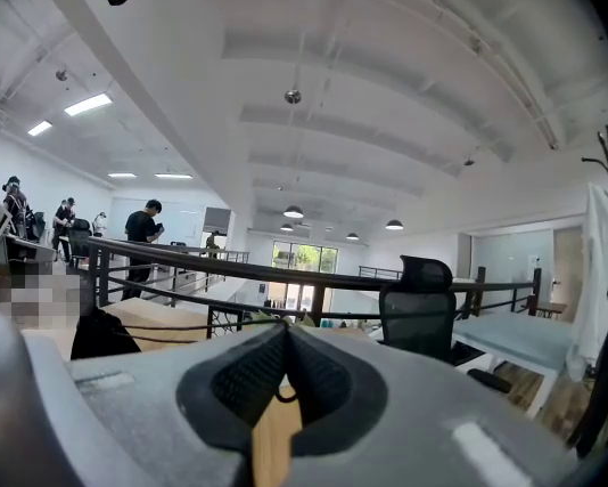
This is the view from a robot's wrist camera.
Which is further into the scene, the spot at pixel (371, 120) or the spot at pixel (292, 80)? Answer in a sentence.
The spot at pixel (371, 120) is farther.
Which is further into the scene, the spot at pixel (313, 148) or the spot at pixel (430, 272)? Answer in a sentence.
The spot at pixel (313, 148) is farther.
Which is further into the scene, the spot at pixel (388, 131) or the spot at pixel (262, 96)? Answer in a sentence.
The spot at pixel (388, 131) is farther.
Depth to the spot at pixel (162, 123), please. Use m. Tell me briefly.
Approximately 1.1 m.
